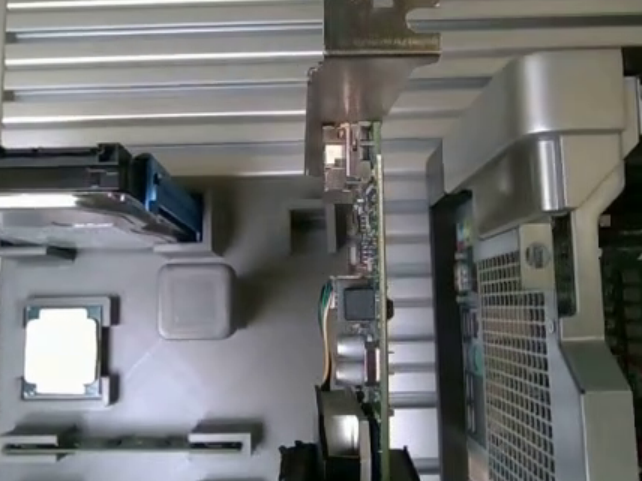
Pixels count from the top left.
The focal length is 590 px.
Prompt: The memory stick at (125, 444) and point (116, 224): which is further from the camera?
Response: memory stick at (125, 444)

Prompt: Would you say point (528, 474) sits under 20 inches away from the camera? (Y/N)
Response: Y

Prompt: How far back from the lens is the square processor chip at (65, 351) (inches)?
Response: 13.6

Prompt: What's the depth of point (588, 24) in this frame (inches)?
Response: 15.5

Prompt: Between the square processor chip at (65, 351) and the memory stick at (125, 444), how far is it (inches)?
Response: 2.6

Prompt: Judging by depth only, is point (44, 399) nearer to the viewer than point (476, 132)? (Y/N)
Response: N

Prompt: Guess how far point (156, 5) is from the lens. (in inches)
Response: 15.4

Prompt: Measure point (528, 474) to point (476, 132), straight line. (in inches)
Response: 5.7

